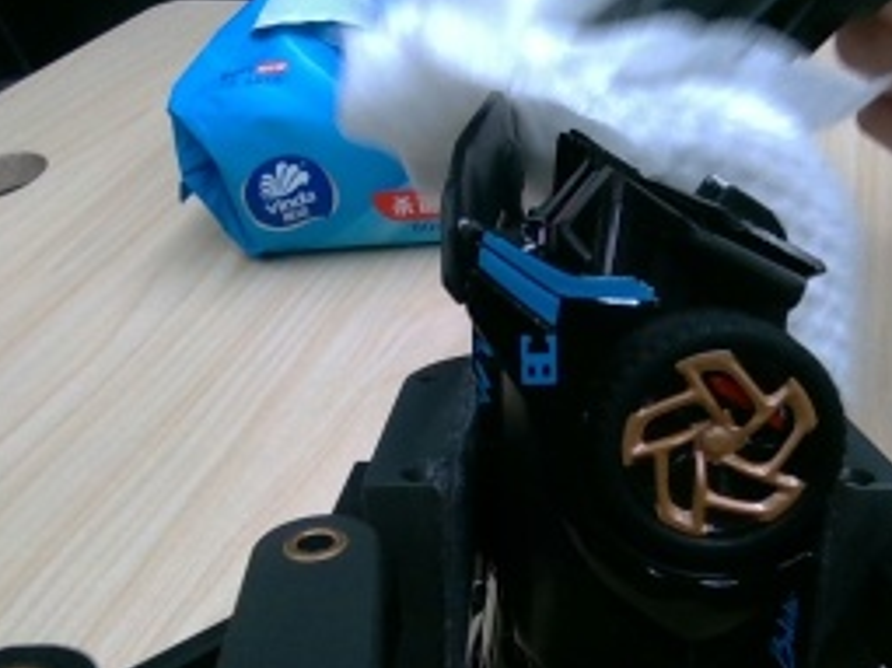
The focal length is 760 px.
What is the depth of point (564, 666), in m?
0.081
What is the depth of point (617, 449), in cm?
7.1
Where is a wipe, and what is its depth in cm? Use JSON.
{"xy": [306, 190], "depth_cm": 28.1}
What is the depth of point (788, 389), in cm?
7.0
